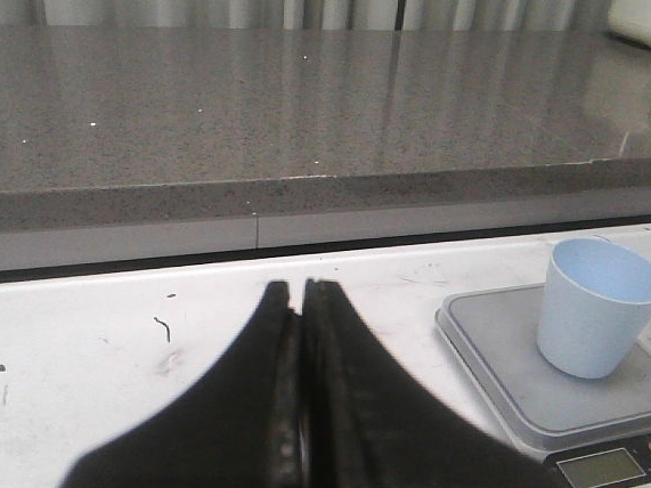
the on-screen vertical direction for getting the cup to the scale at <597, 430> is down
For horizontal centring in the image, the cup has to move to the left.
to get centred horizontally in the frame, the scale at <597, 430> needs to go left.
